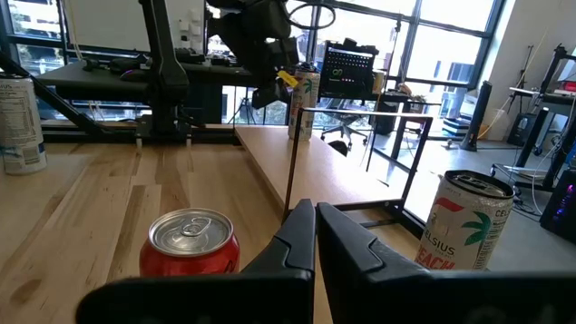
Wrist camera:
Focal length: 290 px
Depth comparison between pixel column 475, row 42 and pixel column 161, row 104: which is farther? Answer: pixel column 475, row 42
Depth reading at pixel column 215, row 138? Answer: ~74 centimetres
Can you estimate how far pixel column 118, row 61 is from pixel column 547, row 22? Answer: ~559 centimetres
between pixel column 513, row 23 and pixel column 361, row 93 which is further from camera Answer: pixel column 513, row 23
